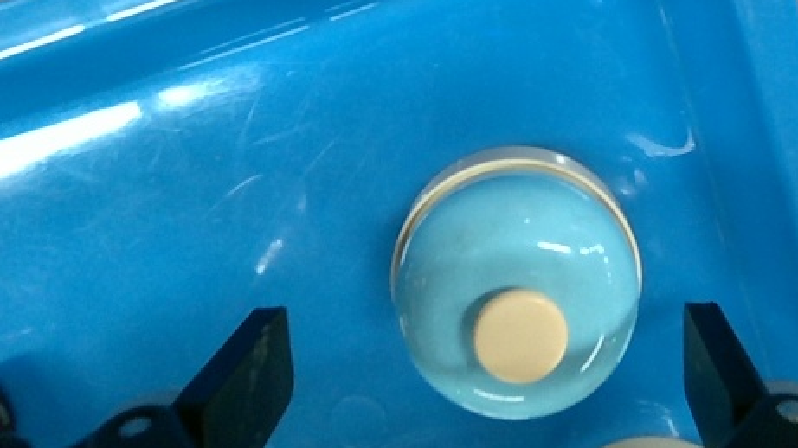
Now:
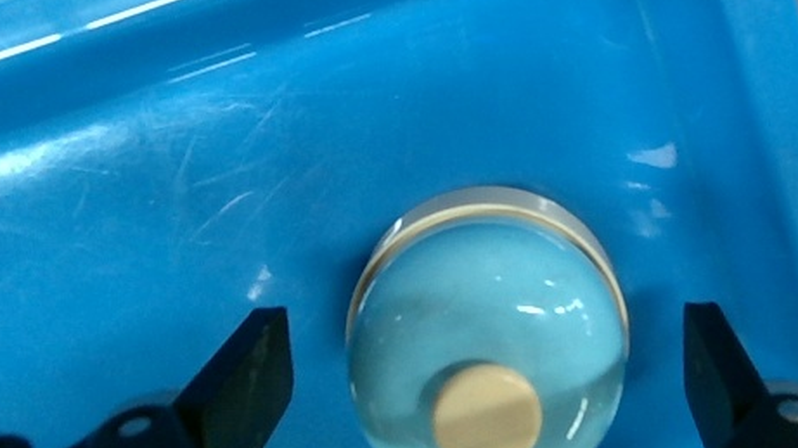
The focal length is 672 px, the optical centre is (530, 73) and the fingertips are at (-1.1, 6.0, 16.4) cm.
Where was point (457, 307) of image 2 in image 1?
[491, 245]
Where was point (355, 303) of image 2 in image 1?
[399, 247]
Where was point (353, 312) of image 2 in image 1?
[397, 255]
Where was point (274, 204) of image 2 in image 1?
[326, 160]
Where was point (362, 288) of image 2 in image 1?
[406, 232]
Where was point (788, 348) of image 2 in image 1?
[791, 327]
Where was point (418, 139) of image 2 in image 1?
[454, 103]
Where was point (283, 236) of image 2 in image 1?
[333, 189]
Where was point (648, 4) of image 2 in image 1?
out of view
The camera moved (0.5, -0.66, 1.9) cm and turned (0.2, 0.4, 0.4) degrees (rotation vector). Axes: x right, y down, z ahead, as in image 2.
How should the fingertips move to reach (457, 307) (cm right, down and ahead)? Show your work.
Match in image 1: (491, 245)
Lens distortion: small
Without the rotation = (491, 245) rotated by (-0.2, -0.4, -0.4) degrees = (487, 248)
Disparity in y = 248 - 307 = -59 px
Pixels from centre = 248 - 73 = 175 px
Depth = (focal length * move down - pixels from centre * move ahead) / disparity = (672 * (-0.66) - 175 * 1.9) / (-59) = (-443.52 - 332.5) / (-59) = -776.02 / (-59) = 13.2 cm
Right of the camera = (x - centre x) * depth / focal length = (457 - 530) * 13.2 / 672 = -1.4 cm
Down from the camera = (y - centre y) * depth / focal length = (307 - 73) * 13.2 / 672 = 4.6 cm
From the fingertips = (right, down, depth) - fingertips = (-1.4, 4.6, 13.2) - (-1.1, 6.0, 16.4) = (-0.3, -1.4, -3.2) cm
Between the fingers? maybe
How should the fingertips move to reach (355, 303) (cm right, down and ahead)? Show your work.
Match in image 1: (399, 247)
Lens distortion: small
Without the rotation = (399, 247) rotated by (-0.2, -0.4, -0.4) degrees = (395, 251)
Disparity in y = 251 - 303 = -52 px
Pixels from centre = 251 - 73 = 178 px
Depth = (focal length * move down - pixels from centre * move ahead) / disparity = (672 * (-0.66) - 178 * 1.9) / (-52) = (-443.52 - 338.2) / (-52) = -781.72 / (-52) = 15.0 cm
Right of the camera = (x - centre x) * depth / focal length = (355 - 530) * 15.0 / 672 = -3.9 cm
Down from the camera = (y - centre y) * depth / focal length = (303 - 73) * 15.0 / 672 = 5.1 cm
From the fingertips = (right, down, depth) - fingertips = (-3.9, 5.1, 15.0) - (-1.1, 6.0, 16.4) = (-2.8, -0.9, -1.4) cm
Between the fingers? maybe
